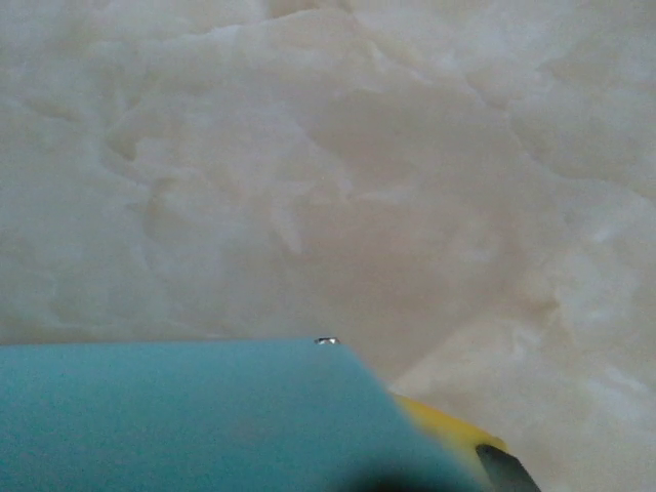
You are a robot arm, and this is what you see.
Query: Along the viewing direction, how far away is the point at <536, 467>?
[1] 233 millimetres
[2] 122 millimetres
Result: [2] 122 millimetres
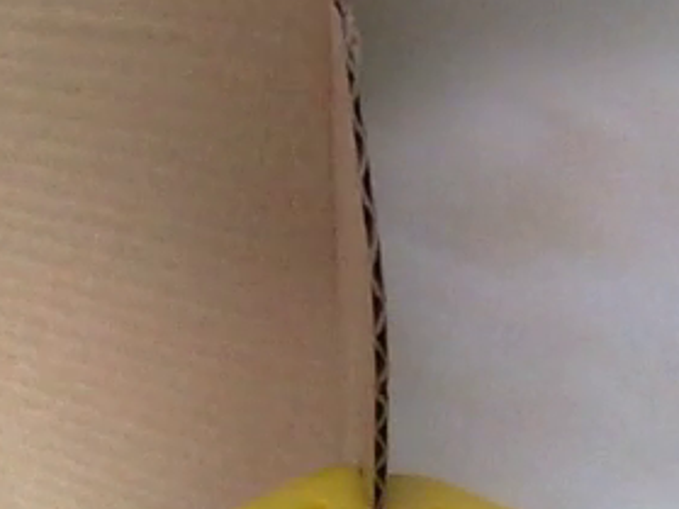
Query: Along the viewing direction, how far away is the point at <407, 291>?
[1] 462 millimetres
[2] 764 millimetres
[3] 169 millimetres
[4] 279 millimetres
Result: [3] 169 millimetres
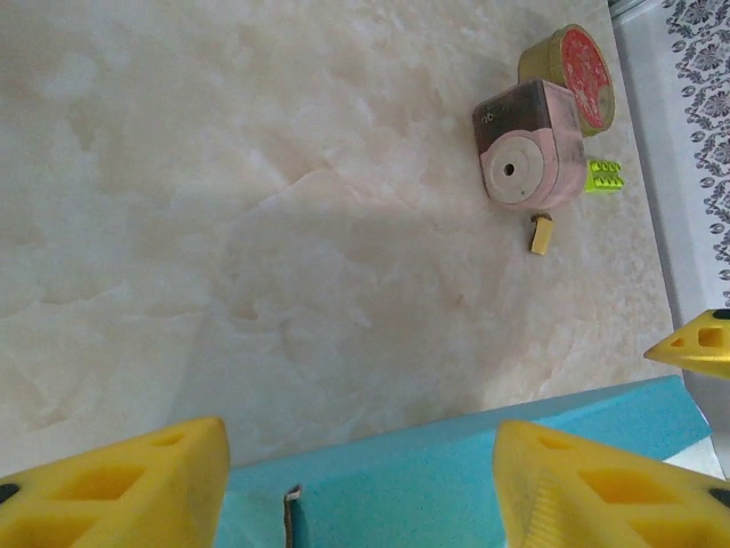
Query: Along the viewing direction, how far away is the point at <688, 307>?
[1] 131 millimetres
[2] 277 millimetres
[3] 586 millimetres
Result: [3] 586 millimetres
